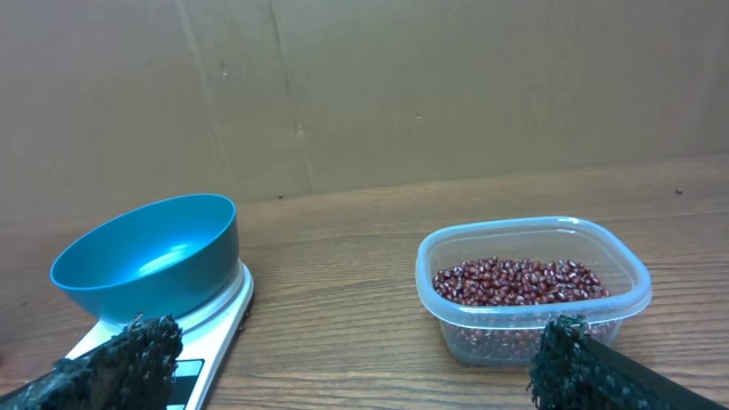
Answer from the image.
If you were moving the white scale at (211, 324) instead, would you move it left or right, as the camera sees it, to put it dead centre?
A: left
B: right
B
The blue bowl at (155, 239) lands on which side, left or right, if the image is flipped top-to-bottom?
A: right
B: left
B
